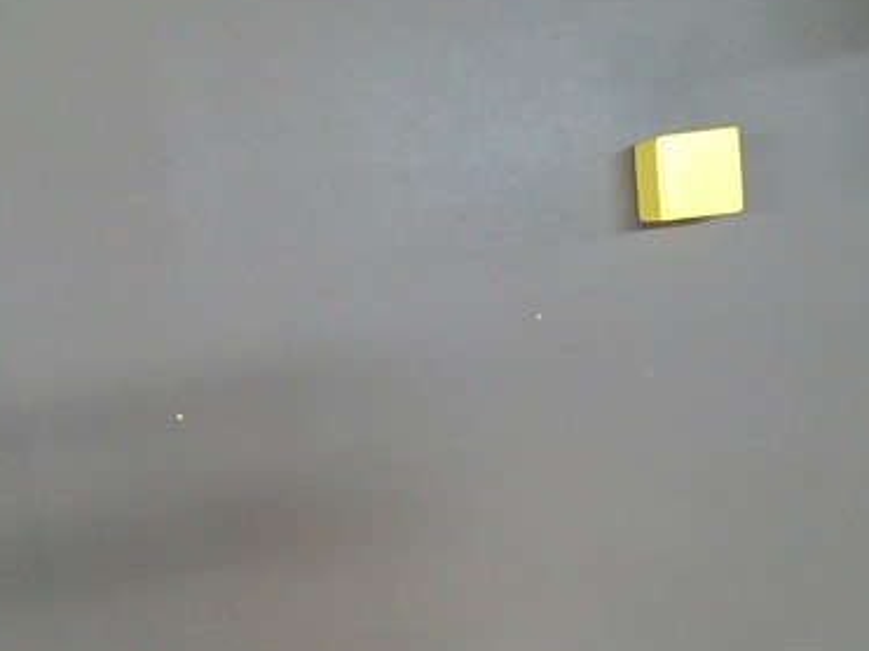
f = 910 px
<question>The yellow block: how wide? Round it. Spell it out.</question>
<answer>Six centimetres.</answer>
